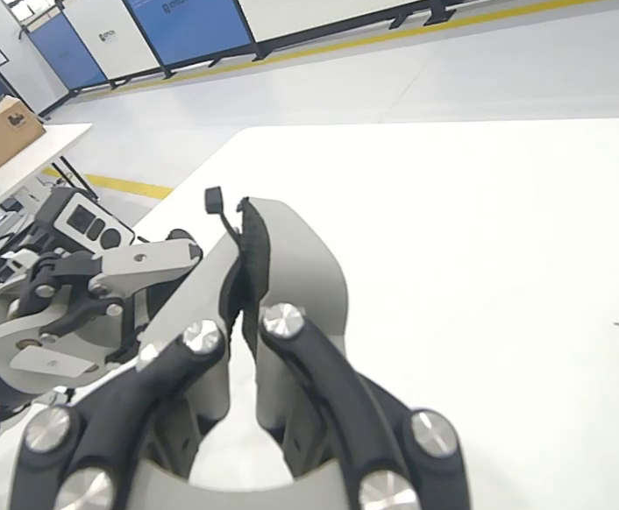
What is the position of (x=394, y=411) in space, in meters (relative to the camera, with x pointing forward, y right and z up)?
(0.080, 0.016, -0.029)

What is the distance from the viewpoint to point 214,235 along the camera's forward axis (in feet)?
1.664

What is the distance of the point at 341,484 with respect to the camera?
0.216ft

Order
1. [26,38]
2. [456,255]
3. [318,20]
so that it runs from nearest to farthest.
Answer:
[456,255], [318,20], [26,38]

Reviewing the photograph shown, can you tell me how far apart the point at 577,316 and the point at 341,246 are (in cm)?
19.1

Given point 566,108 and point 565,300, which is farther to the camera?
point 566,108

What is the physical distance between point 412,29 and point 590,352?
97.85 inches

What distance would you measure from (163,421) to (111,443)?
0.012 meters

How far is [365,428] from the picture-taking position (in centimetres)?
7.1

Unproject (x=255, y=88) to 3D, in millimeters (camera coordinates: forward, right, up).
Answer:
(2610, -360, 1135)

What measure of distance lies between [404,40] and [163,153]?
5.123 feet

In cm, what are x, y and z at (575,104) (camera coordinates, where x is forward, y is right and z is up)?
(145.3, 87.8, 51.1)

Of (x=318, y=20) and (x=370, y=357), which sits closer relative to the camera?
(x=370, y=357)

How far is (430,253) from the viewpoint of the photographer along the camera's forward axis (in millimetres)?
368

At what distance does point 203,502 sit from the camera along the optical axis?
0.199 feet

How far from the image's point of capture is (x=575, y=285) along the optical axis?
1.007 feet

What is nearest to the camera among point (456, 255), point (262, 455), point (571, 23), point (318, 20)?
point (262, 455)

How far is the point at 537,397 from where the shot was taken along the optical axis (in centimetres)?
26.6

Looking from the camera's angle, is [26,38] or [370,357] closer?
[370,357]

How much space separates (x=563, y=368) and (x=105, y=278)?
0.275 m

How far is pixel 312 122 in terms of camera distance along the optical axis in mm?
2032

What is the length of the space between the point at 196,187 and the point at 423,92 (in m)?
1.538

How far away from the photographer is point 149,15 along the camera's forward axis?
131.58 inches
